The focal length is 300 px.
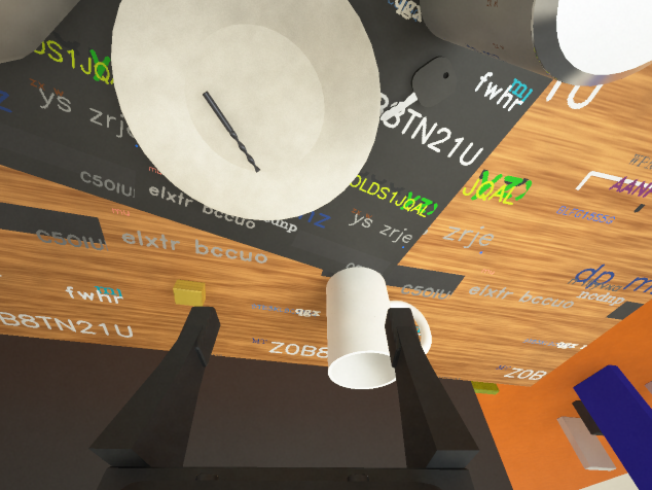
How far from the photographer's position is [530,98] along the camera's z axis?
22.1cm

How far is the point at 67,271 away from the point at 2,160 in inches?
5.05

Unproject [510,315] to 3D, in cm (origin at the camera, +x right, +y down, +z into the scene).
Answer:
(23.8, 9.1, 38.9)

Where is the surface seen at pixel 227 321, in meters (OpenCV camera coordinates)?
(-0.126, 0.098, 0.387)

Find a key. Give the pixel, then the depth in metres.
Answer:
(428,85), 0.211 metres

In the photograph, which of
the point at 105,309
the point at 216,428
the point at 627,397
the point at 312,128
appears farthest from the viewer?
the point at 627,397

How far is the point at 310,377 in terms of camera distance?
605 millimetres

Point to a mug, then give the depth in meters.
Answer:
(362,328), 0.266 meters

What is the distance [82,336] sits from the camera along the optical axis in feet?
1.32

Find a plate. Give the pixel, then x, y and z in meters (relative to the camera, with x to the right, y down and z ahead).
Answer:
[263,89], at (-0.043, -0.109, 0.210)

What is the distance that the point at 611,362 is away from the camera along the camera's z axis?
75.70 inches

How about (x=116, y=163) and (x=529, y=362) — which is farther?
(x=529, y=362)

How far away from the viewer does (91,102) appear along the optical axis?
21.8 cm

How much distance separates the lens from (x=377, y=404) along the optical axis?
59.5cm

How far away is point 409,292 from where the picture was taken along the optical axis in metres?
0.36

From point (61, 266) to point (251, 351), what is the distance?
245mm

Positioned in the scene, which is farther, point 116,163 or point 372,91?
point 116,163

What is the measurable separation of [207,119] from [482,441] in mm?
712

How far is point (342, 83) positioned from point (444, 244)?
0.619 ft

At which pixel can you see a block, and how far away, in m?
[189, 292], 0.329 m

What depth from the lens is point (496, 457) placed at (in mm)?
567
